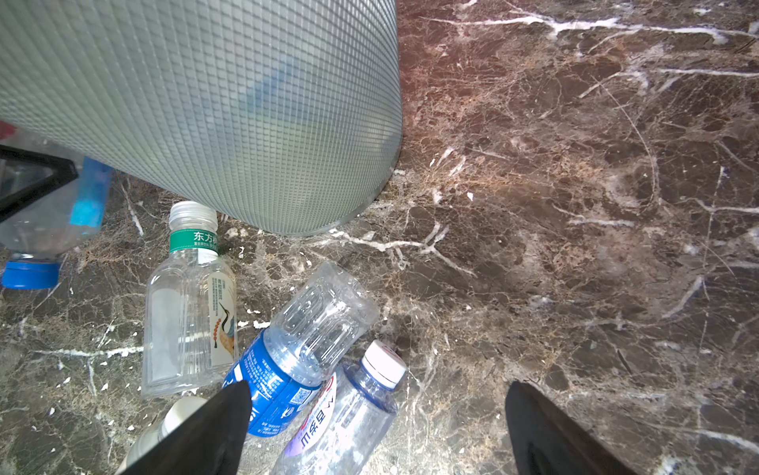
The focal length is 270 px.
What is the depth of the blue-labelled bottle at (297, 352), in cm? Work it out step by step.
Real size ≈ 5.7 cm
Endpoints: (268, 328), (328, 378)
Size in pixels = √((328 - 268)² + (378 - 328)²) = 78 px
Distance from the camera = focal length × real size / size in pixels = 270 × 5.7 / 78 = 19.7 cm
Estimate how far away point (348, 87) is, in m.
0.154
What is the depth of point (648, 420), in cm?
18.9
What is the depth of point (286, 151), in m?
0.154
